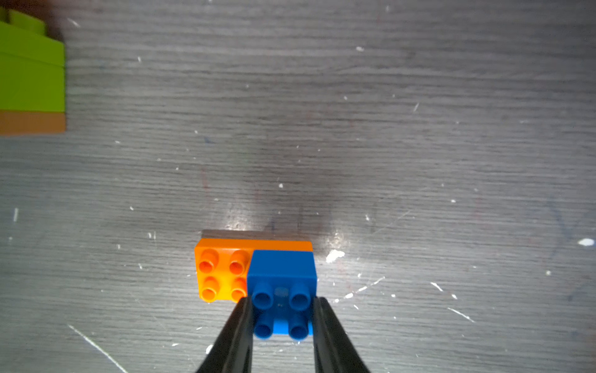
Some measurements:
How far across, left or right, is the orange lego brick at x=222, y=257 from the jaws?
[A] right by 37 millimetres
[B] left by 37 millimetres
[B]
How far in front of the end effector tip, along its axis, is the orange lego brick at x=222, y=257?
21 millimetres.
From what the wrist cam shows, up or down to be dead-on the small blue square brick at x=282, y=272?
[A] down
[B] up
[B]
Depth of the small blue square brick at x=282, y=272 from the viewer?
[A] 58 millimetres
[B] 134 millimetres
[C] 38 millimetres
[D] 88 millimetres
[D]
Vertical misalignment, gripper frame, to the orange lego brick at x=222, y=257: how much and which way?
Up by 8 millimetres.
